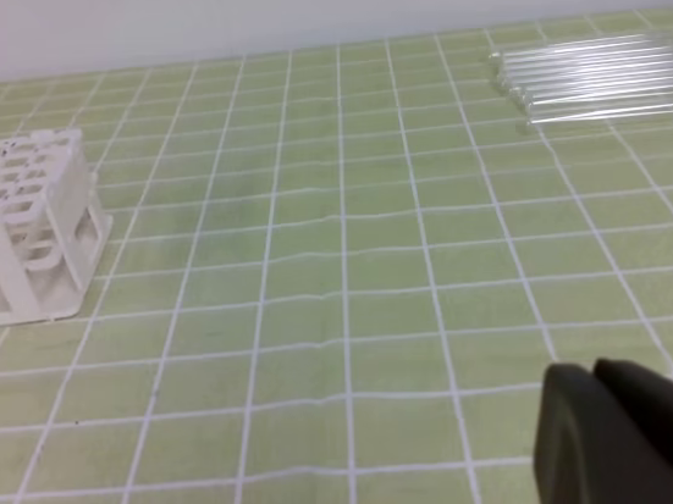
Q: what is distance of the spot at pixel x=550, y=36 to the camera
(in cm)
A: Approximately 69 cm.
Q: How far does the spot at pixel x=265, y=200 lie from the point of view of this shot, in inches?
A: Approximately 20 in.
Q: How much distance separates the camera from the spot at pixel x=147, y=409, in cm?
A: Approximately 35 cm.
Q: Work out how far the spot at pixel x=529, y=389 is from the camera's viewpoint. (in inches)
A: Approximately 13 in.
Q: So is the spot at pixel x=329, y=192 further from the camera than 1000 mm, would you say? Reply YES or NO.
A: NO.
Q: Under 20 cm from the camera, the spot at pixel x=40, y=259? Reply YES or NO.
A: NO.
